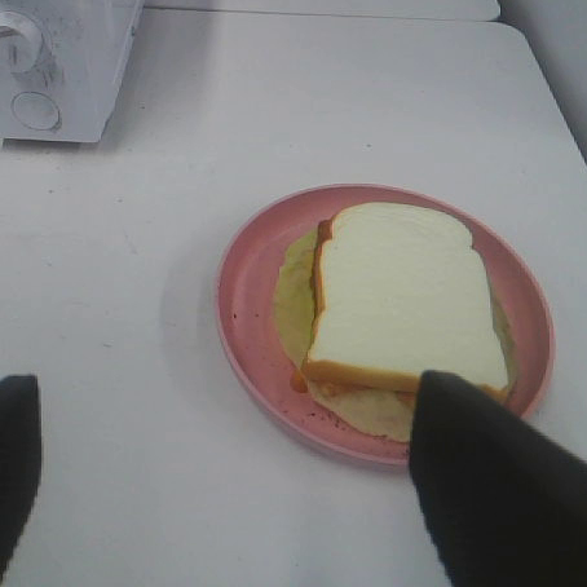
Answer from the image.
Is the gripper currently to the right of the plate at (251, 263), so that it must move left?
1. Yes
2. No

2. No

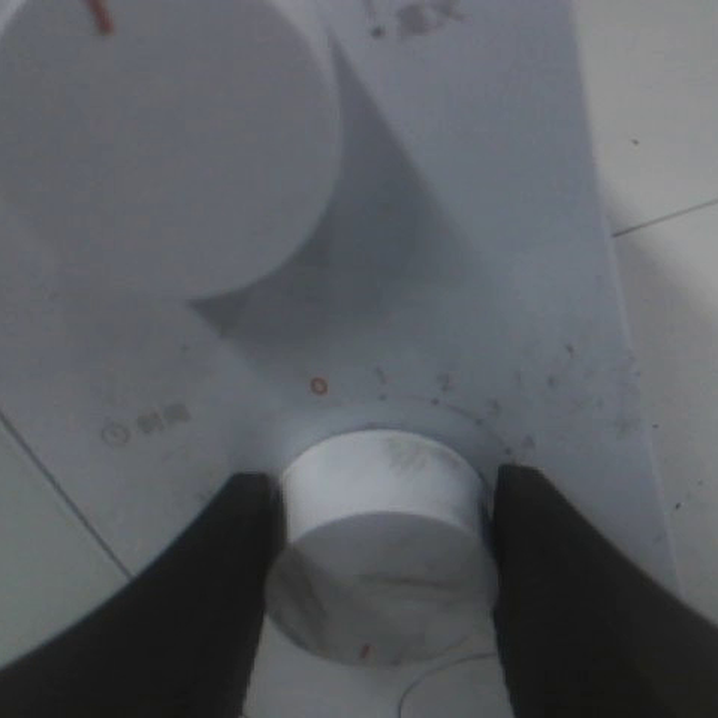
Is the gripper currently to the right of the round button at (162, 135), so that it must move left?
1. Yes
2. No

1. Yes

